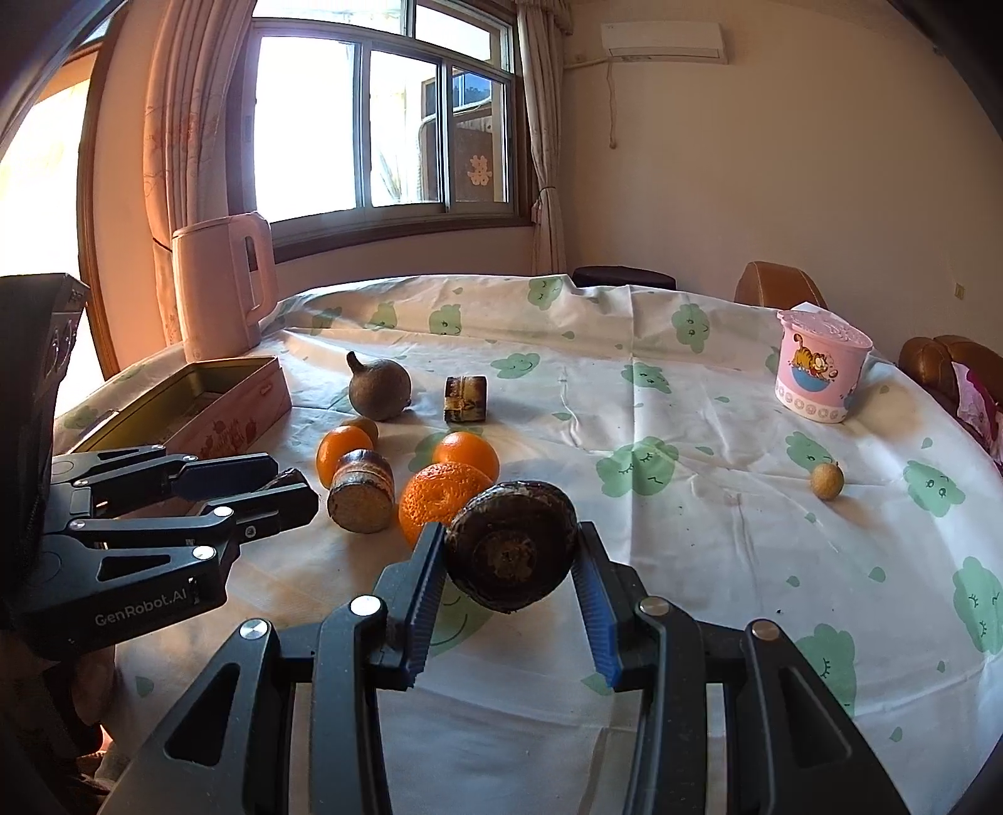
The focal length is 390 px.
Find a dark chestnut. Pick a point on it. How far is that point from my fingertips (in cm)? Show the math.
Where the fingertips would meet: pixel (508, 538), depth ≈ 12.9 cm
Dark chestnut: pixel (513, 538), depth ≈ 10.4 cm
Ahead = object depth − fingertip depth = 10.4 − 12.9 = -2.5 cm
Right of the fingertips ≈ 0.1 cm
Down from the fingertips ≈ -0.7 cm
Distance = √(ahead² + right² + down²) = √((-2.5)² + 0.1² + (-0.7)²) = 2.6 cm
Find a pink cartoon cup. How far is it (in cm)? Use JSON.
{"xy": [823, 352], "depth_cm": 24.1}
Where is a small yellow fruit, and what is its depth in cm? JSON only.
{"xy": [827, 476], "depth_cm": 17.9}
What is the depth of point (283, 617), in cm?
13.6
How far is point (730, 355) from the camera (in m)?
0.361
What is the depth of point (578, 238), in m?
2.374
